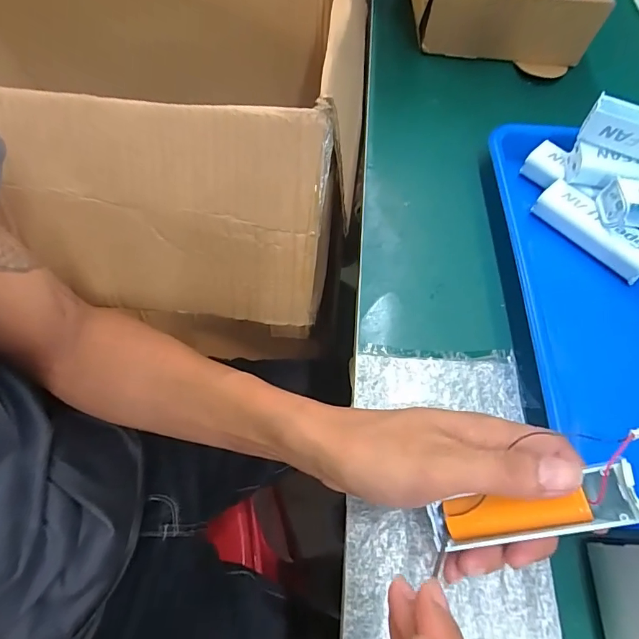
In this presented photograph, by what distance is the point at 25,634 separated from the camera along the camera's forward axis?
1.072 feet

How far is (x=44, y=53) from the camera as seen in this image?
58.6cm

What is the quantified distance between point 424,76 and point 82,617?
59.8cm

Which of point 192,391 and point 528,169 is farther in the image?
point 528,169

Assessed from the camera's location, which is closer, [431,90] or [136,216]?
[136,216]

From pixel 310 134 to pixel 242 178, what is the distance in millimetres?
58

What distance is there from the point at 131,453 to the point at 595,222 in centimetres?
45.5

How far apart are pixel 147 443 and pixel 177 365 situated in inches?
7.21

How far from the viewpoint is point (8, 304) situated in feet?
0.906

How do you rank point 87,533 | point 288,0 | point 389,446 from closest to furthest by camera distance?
1. point 389,446
2. point 87,533
3. point 288,0

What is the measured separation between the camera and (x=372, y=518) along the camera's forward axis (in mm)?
271

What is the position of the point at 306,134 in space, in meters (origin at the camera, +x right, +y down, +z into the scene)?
(-0.009, -0.130, 0.294)

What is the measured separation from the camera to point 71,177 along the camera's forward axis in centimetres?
30.3

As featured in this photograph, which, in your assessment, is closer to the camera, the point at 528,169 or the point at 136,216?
the point at 136,216

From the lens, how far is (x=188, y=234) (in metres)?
0.327

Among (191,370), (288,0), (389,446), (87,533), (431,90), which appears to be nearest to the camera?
(389,446)

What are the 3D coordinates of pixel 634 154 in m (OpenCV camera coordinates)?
(0.251, -0.132, 0.330)

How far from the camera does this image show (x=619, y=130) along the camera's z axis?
321 millimetres

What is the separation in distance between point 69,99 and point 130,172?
58 mm

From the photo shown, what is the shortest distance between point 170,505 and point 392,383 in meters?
0.261

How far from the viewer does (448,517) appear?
240 mm

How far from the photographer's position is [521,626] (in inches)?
9.94

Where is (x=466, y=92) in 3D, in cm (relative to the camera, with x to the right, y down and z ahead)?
(15.9, -24.5, 44.6)
